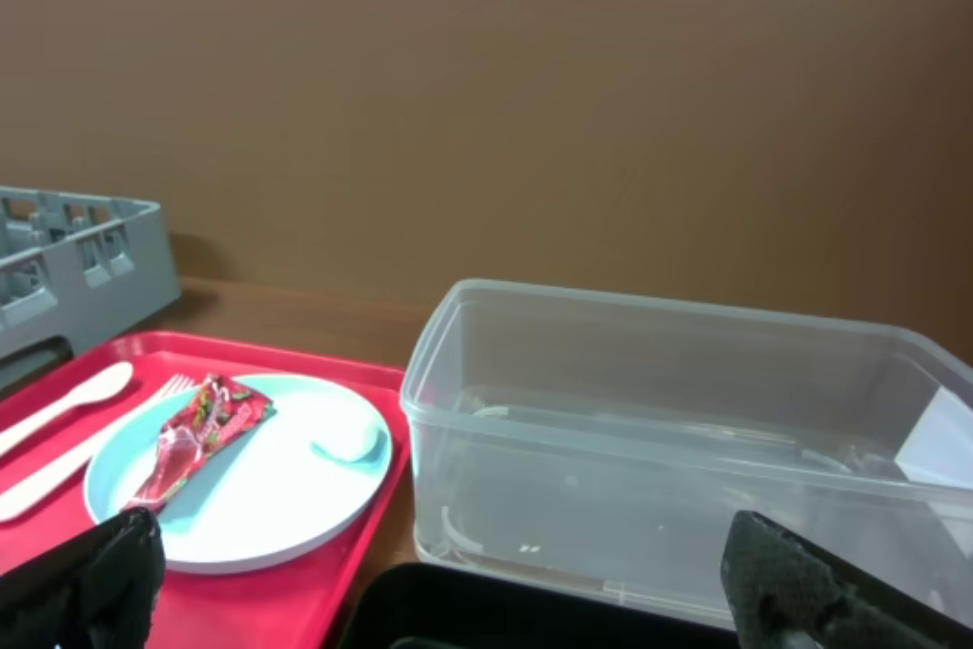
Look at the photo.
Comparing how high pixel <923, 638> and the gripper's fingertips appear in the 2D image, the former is lower.
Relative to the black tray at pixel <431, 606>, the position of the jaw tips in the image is higher.
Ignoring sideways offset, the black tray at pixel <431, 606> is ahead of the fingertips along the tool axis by 12 cm.
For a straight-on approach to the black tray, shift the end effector 1 cm to the left and 16 cm down.
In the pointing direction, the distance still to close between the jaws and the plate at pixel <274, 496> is 21 cm.
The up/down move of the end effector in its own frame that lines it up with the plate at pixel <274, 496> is 18 cm down.
